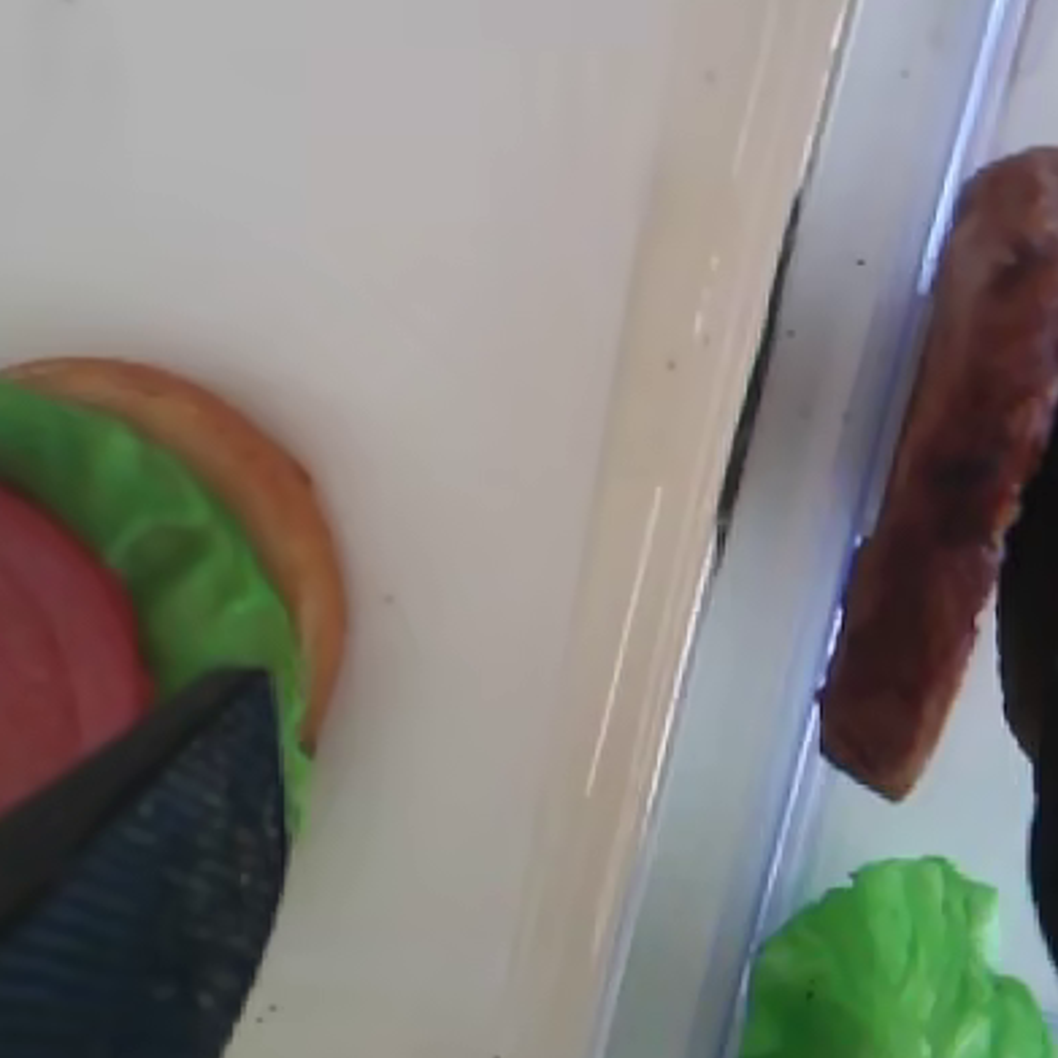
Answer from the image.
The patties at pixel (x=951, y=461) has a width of 1.5 centimetres.
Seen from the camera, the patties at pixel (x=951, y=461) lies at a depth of 14.3 centimetres.
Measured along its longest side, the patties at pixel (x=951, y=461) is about 8.2 centimetres.
